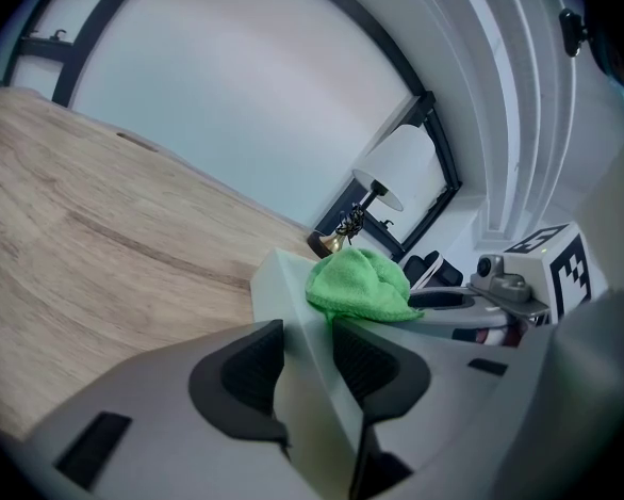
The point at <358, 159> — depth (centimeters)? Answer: I'd say 81.0 centimeters.
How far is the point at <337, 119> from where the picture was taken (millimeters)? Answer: Looks like 646 millimeters.
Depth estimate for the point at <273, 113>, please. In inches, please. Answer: 21.7 inches from the camera.
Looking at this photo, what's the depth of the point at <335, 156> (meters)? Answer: Roughly 0.763 meters from the viewpoint.
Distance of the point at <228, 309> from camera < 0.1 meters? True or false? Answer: False
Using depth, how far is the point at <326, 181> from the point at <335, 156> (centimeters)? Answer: approx 14.6 centimeters
